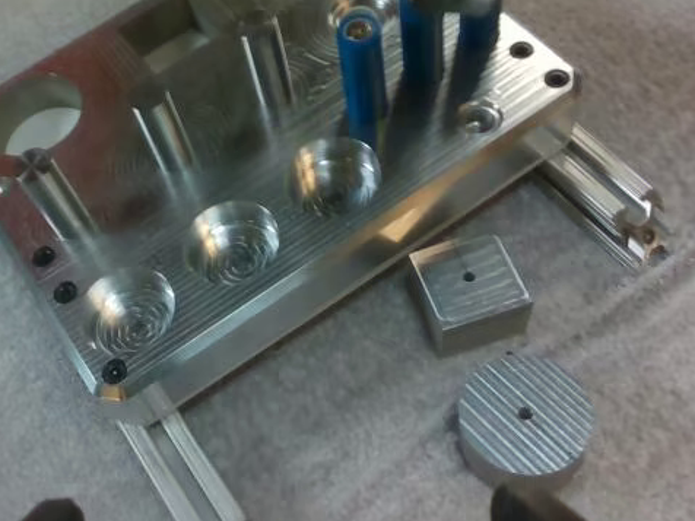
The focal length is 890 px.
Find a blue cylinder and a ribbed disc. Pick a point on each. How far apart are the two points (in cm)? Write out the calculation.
Blue cylinder: at (422, 26), depth ~ 36.5 cm
Ribbed disc: at (526, 413), depth ~ 34.4 cm
Difference across the image ~ 15.9 cm
Depth difference = 36.5 - 34.4 = 2.1 cm
Total distance = sqrt(difference across the image**2 + depth difference**2) = sqrt(15.9**2 + 2.1**2) = 16.0 cm
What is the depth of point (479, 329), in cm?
37.3
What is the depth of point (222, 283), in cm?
36.5
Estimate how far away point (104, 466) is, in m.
0.396
